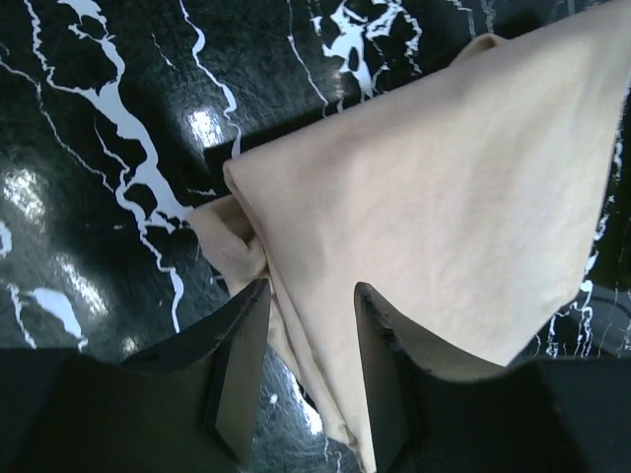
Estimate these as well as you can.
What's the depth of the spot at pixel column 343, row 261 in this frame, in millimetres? 168 millimetres.
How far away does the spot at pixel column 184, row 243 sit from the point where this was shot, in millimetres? 163 millimetres.
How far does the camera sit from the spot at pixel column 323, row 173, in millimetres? 149 millimetres.
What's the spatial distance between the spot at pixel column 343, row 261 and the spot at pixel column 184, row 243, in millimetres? 68 millimetres.
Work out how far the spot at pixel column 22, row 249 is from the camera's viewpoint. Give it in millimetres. 135 millimetres.
